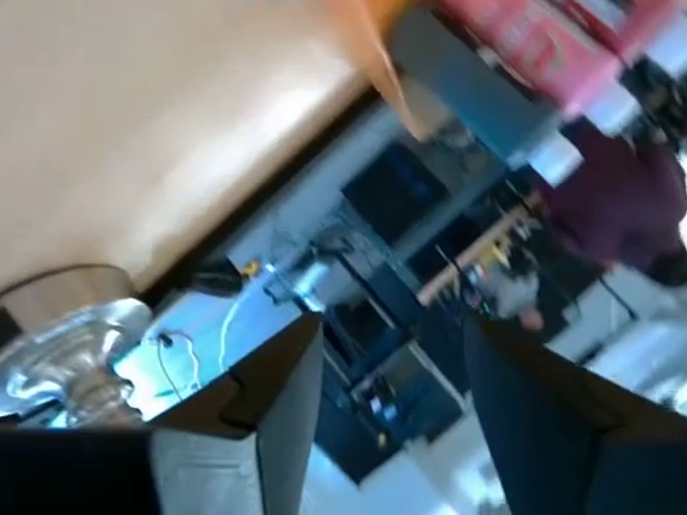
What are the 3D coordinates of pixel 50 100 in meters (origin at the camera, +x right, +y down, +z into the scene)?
(-0.133, -0.071, 0.213)

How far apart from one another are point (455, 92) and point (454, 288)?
2885 millimetres

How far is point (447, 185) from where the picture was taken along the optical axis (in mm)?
2774

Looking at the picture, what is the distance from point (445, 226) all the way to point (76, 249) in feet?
8.903

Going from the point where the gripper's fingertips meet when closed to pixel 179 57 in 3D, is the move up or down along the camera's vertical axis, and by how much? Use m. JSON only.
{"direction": "up", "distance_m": 0.121}

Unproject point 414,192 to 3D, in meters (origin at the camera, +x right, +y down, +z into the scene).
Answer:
(0.431, -0.395, 2.811)

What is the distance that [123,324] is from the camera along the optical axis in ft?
1.163

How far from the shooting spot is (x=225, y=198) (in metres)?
0.381

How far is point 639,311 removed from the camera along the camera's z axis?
10.724 ft

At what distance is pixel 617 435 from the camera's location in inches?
2.20

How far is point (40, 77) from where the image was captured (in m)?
0.202

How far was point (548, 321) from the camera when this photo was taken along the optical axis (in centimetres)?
320.9

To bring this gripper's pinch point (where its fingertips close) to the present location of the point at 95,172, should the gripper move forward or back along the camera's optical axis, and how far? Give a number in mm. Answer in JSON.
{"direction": "forward", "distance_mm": 156}

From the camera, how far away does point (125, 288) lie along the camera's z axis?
348 millimetres

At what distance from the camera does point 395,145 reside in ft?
9.309

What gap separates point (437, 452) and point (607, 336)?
59.47 inches

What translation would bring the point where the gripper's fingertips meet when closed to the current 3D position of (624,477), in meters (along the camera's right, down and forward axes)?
(0.020, 0.008, -0.056)

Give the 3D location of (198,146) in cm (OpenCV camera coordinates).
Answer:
(-9.5, -7.3, 30.6)

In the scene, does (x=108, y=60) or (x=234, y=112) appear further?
(x=234, y=112)

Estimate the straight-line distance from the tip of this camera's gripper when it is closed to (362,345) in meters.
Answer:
3.264

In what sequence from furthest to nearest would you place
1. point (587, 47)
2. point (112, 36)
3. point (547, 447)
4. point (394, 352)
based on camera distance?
point (394, 352), point (587, 47), point (112, 36), point (547, 447)

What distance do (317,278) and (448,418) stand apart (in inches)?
53.34

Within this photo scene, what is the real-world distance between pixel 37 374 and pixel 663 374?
3.846 m

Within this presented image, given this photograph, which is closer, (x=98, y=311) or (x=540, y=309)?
(x=98, y=311)

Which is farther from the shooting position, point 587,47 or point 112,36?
point 587,47

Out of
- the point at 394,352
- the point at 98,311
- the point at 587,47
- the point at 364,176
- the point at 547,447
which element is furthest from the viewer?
the point at 394,352

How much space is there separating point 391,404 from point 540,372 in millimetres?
3249
